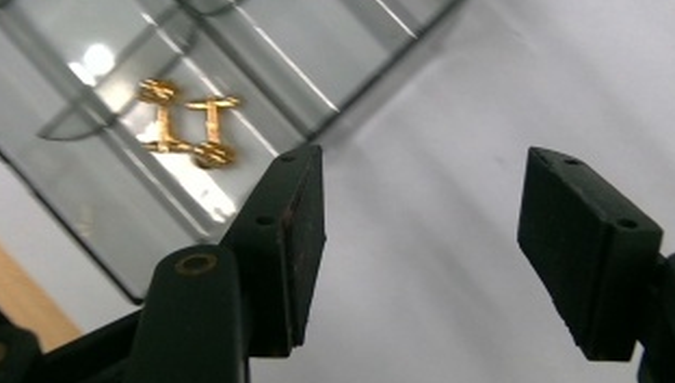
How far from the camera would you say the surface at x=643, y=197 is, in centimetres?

15.5 centimetres

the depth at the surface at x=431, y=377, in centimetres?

16.5 centimetres

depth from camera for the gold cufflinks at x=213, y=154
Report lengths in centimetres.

16.8 centimetres

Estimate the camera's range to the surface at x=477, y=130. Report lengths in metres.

0.160 metres

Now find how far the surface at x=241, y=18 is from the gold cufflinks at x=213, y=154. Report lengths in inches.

1.9 inches

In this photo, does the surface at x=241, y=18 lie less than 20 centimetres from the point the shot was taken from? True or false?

true

